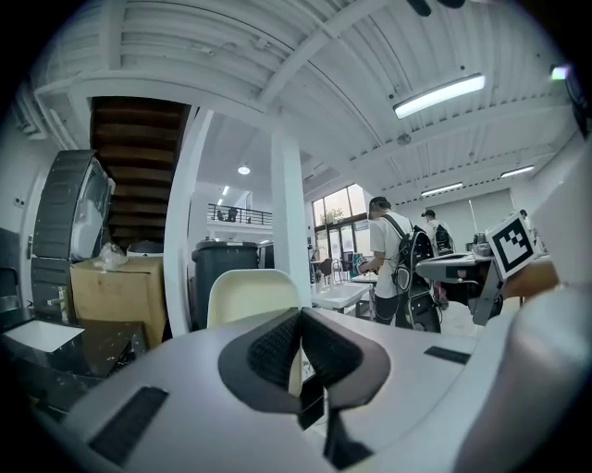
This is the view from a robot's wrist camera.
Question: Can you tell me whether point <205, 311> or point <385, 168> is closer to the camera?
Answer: point <205, 311>

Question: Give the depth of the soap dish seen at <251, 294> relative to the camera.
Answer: about 12.3 cm

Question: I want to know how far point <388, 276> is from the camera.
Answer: about 95.3 cm

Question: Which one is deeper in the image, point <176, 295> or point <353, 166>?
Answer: point <353, 166>

